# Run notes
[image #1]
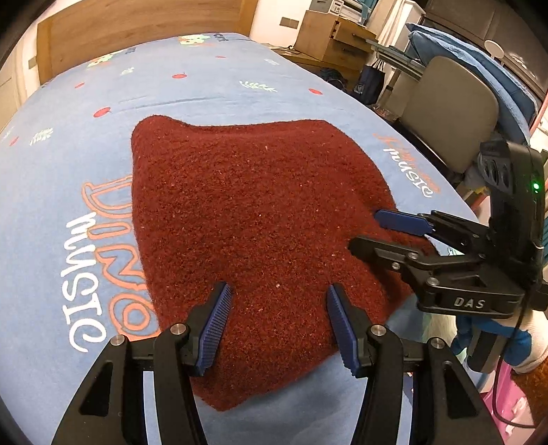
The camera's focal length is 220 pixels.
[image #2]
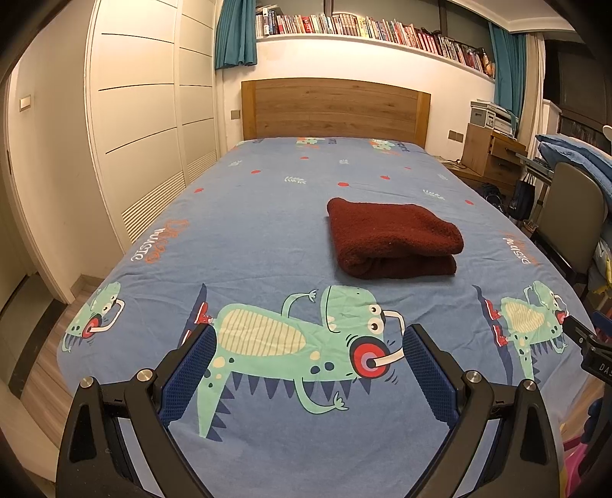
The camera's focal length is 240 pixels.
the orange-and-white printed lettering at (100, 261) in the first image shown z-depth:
15 centimetres.
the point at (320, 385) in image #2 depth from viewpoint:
28 centimetres.
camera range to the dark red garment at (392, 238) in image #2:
39 centimetres.
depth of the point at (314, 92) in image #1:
53 centimetres.
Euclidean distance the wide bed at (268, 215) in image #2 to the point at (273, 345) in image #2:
40 centimetres.
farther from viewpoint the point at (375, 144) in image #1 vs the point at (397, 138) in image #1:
The point at (397, 138) in image #1.
